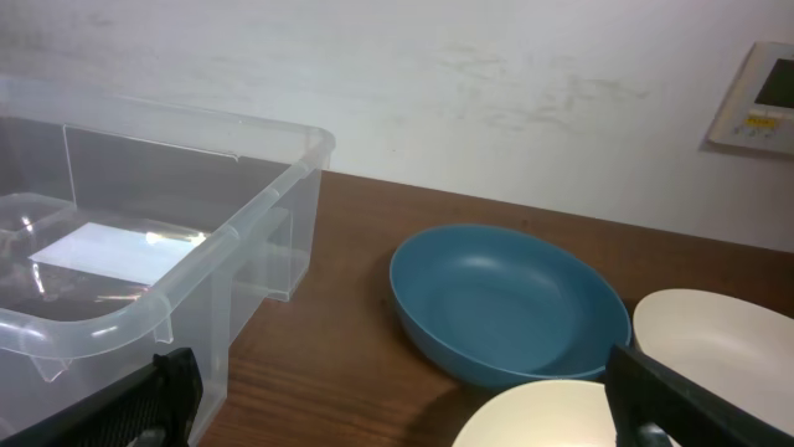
How far from the camera would you say the blue bowl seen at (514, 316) is (inches)?
14.8 inches
Which side would I find the blue bowl on relative to my fingers, left or right?
Right
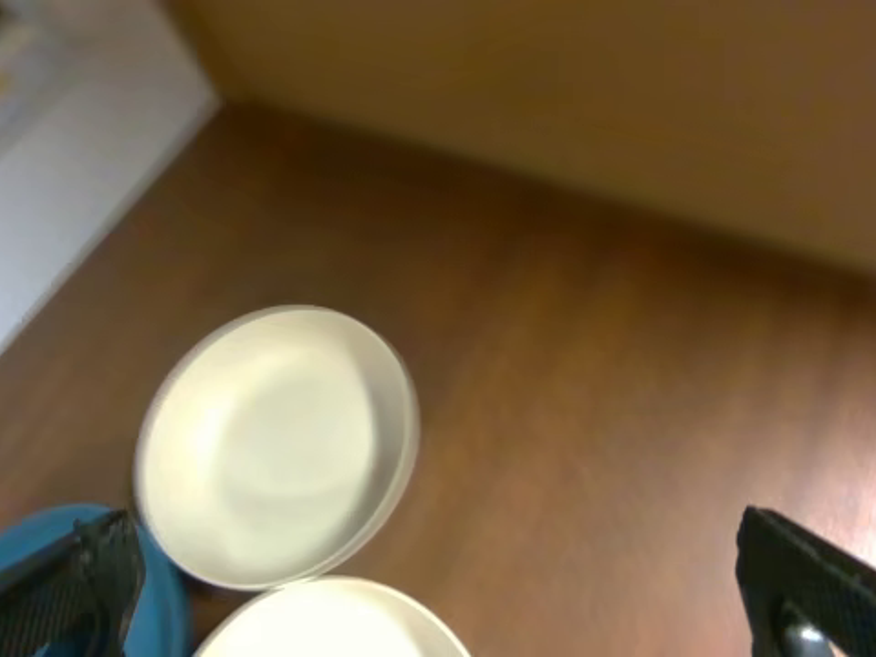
How far from the camera would you say the plate seen at (278, 440) is (inches)?
17.9 inches
Which side would I find the plate seen at (278, 440) on relative to my fingers, left or right?
Left
